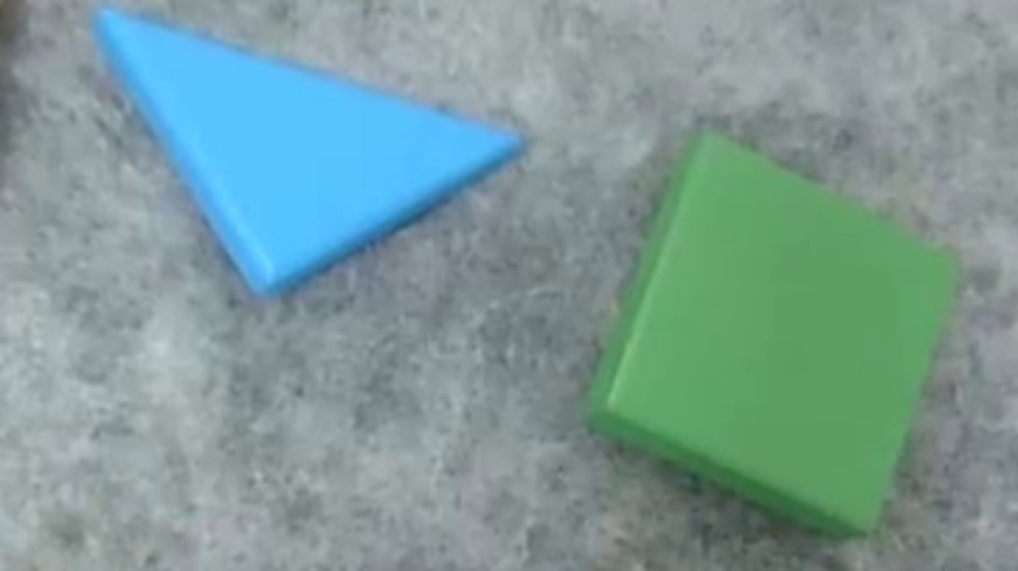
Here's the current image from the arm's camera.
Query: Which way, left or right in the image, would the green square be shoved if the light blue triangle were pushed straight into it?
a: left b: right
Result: b
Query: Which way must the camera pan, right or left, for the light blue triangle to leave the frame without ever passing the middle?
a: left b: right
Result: b
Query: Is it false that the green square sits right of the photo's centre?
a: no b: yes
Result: a
